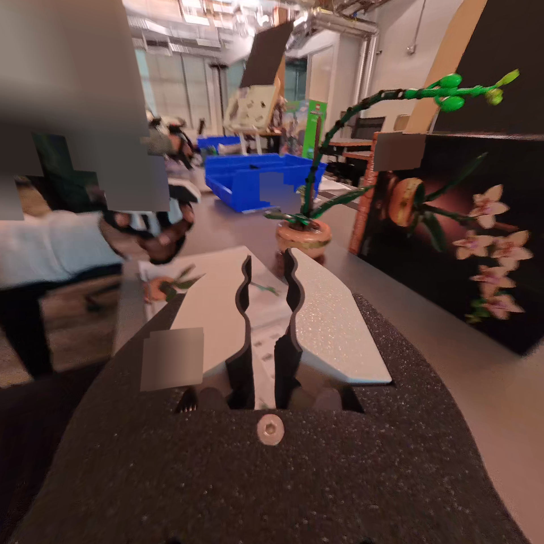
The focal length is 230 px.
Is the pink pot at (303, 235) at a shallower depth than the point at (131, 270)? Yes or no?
Yes.
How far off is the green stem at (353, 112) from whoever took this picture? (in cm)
~23.1 centimetres.
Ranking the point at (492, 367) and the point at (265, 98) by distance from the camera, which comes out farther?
The point at (265, 98).
